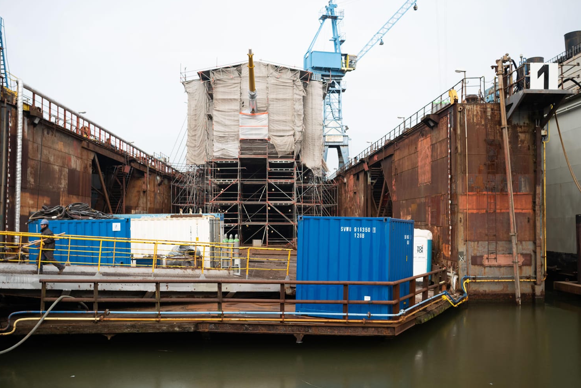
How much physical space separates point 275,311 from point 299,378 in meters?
2.31

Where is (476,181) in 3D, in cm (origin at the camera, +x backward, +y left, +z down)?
(-1760, -825, -55)

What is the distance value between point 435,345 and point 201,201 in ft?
95.2

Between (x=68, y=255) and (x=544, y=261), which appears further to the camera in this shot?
(x=544, y=261)

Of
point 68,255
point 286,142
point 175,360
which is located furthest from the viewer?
point 286,142

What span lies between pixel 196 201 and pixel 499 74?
87.4 ft

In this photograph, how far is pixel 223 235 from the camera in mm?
19979

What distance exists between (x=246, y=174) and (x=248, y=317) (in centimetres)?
3030

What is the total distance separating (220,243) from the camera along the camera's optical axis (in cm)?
1815

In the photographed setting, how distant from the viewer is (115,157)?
28.4 meters

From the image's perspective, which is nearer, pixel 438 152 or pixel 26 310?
pixel 26 310

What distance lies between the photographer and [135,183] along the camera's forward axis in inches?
1350

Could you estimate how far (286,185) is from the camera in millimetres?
38835

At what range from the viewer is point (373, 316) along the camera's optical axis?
9909mm

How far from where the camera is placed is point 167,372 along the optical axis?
908cm

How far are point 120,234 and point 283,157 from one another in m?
22.8

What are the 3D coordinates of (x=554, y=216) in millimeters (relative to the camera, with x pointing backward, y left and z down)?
(-25343, -16822, 1451)

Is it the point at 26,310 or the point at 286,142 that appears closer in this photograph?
the point at 26,310

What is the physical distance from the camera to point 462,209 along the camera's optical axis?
17.5 meters

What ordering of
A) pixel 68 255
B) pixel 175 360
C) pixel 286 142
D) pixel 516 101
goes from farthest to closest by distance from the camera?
pixel 286 142 > pixel 516 101 > pixel 68 255 > pixel 175 360

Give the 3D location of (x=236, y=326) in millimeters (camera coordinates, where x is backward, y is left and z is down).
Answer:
(-9764, 1353, 3320)

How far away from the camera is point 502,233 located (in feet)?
56.9

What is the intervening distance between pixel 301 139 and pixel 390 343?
93.0ft
